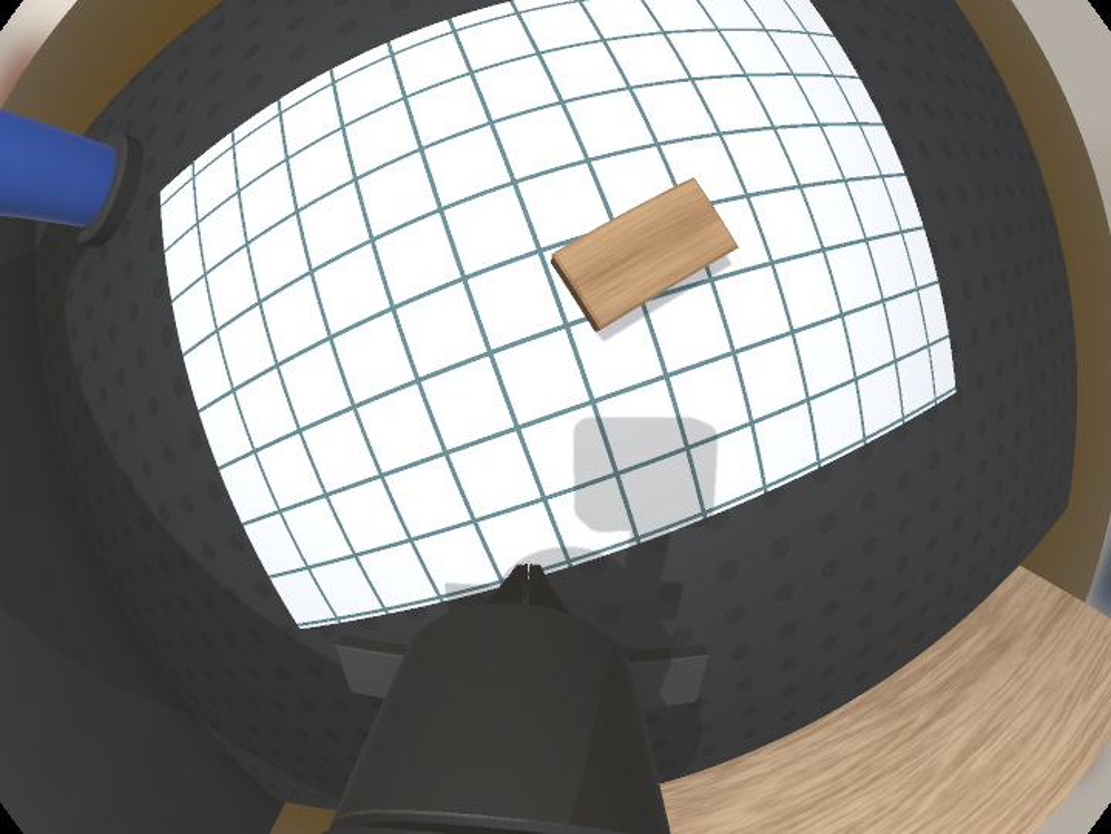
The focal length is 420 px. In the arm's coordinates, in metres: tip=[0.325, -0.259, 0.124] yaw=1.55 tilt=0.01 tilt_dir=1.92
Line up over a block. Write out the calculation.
Block: pixel (642, 254)
Spot straight below the gripper: (531, 539)
Gap right in the image ≈ 0.047 m
Gap up in the image ≈ 0.134 m
Image right, in the arm's axes = (cos(yaw), sin(yaw)) = (cos(1.55), sin(1.55)) = (0.021, 1.000)
Image up, in the arm's axes = (-sin(yaw), cos(yaw)) = (-1.000, 0.021)
Move = gap right · image right + gap up · image up = 0.047 · (0.021, 1.000) + 0.134 · (-1.000, 0.021) = (-0.133, 0.050) m
Target = tip + move = (0.325, -0.259) + (-0.133, 0.050) = (0.192, -0.209) m
Length of the move = √((-0.133)² + 0.050²) = 0.142 m
Lined up before the move (within 0.02 m)? 0.142 ≥ 0.02, so no
